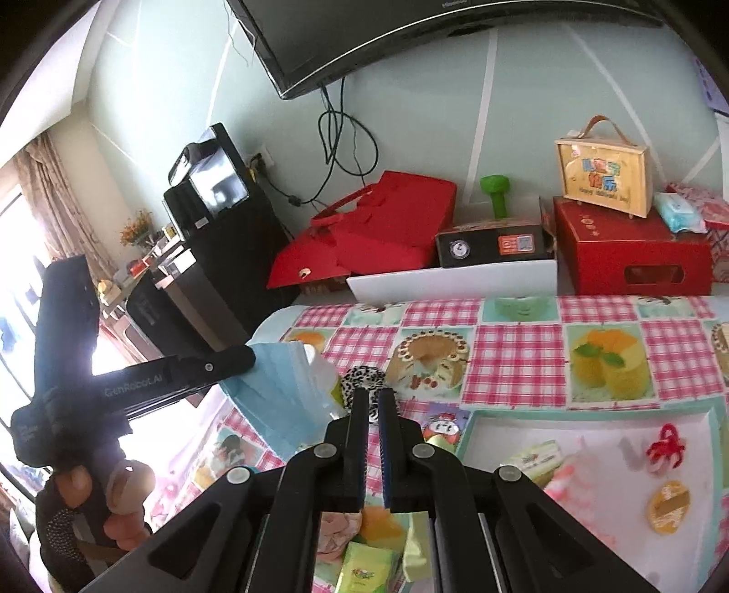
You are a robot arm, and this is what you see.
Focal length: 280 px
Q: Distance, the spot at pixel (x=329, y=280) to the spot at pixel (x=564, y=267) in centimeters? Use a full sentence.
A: The straight-line distance between the spot at pixel (x=329, y=280) and the spot at pixel (x=564, y=267) is 58.0 cm.
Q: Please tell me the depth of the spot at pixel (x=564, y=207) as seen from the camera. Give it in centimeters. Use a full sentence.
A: Along the camera's viewing axis, the spot at pixel (x=564, y=207) is 42.9 cm out.
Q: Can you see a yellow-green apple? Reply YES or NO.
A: NO.
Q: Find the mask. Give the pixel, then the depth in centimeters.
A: (x=283, y=402), 17.1 cm
